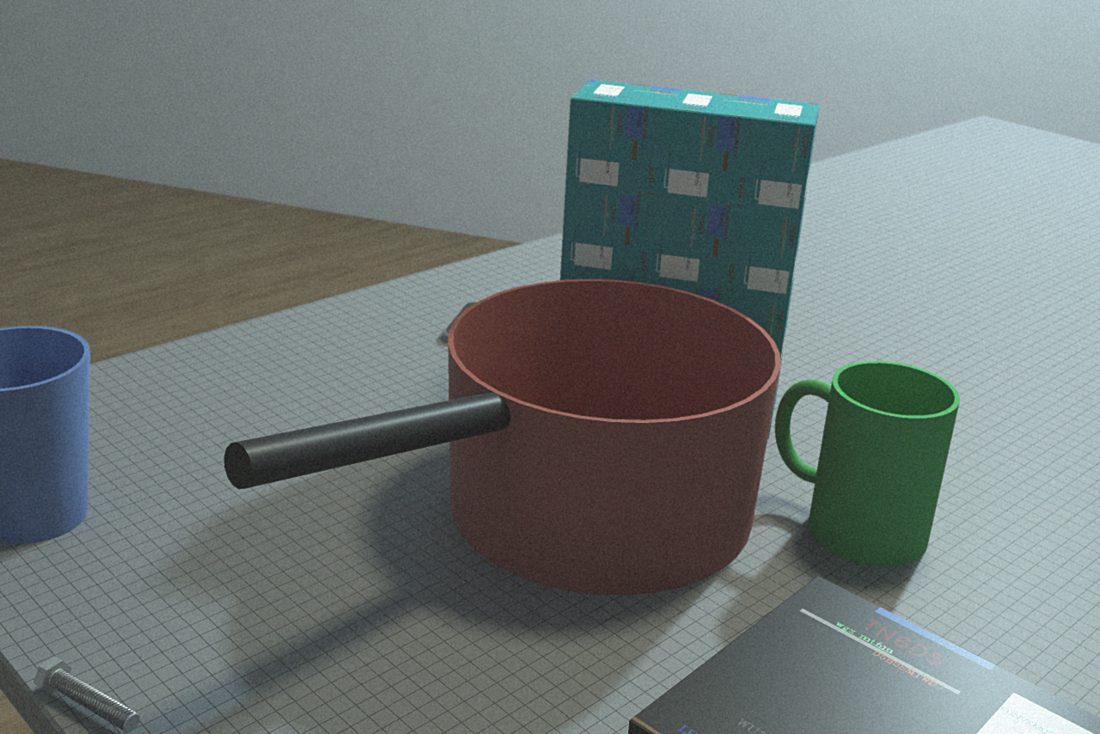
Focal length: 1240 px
In the real scene, the spot at pixel (782, 290) and the pot located at (573, 467) are separated by 24.0 centimeters, point to point.
Looking at the bolt located at (83, 694) and the mug located at (875, 459), the camera sits closer to the bolt.
From the camera's viewpoint, the farther of the pot located at (573, 467) and the spot at pixel (666, 733) is the pot located at (573, 467).
As far as I can tell, the spot at pixel (850, 44) is 291.1 centimeters from the camera.
The z-distance from the camera to the spot at pixel (98, 455) is 82.1 centimeters.
Between the spot at pixel (782, 290) and the spot at pixel (265, 239), the one closer to the camera is the spot at pixel (782, 290).
The spot at pixel (666, 733) and the mug located at (875, 459) are 25.3 centimeters apart.
Between the spot at pixel (94, 7) and the spot at pixel (724, 469), the one more in the foreground is the spot at pixel (724, 469).
